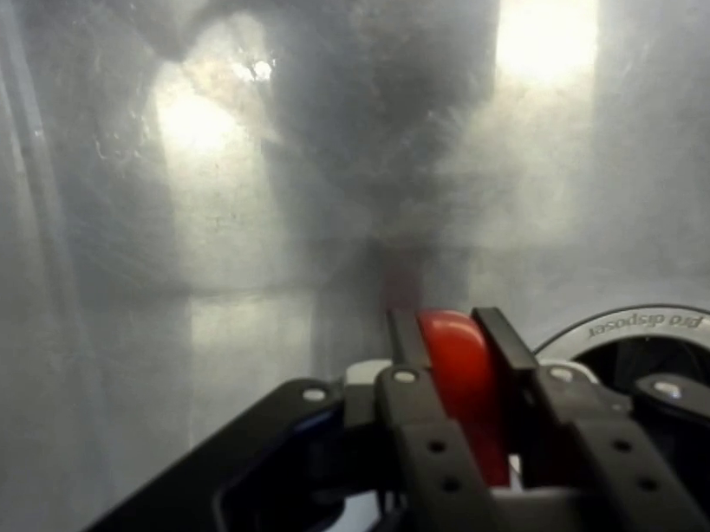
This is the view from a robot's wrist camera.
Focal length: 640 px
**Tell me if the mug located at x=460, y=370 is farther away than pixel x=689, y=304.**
No

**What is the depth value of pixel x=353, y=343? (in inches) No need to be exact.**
9 inches

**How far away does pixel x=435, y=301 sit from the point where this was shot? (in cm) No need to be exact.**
23 centimeters

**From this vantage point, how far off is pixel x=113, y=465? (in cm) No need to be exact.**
25 centimeters

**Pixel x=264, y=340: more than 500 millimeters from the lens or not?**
No

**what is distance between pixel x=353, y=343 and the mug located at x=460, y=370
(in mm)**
90 millimeters

